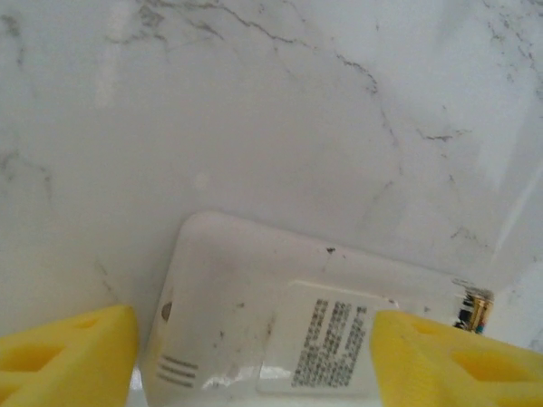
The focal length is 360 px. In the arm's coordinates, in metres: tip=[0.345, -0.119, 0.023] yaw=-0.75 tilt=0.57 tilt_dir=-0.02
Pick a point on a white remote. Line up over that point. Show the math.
White remote: pixel (236, 309)
Where the gripper would land: (255, 326)
Error right in the image ≈ -0.007 m
Error up in the image ≈ 0.008 m
Image right, in the arm's axes = (cos(yaw), sin(yaw)) = (cos(-0.75), sin(-0.75)) = (0.732, -0.682)
Image up, in the arm's axes = (-sin(yaw), cos(yaw)) = (0.682, 0.732)
Move = error right × image right + error up × image up = -0.007 × (0.732, -0.682) + 0.008 × (0.682, 0.732) = (0.000, 0.011) m
Goal = tip + move = (0.345, -0.119) + (0.000, 0.011) = (0.345, -0.108) m
Distance to move = √(0.000² + 0.011²) = 0.011 m
Lined up to begin with (within 0.02 m)? 0.011 < 0.02, so yes
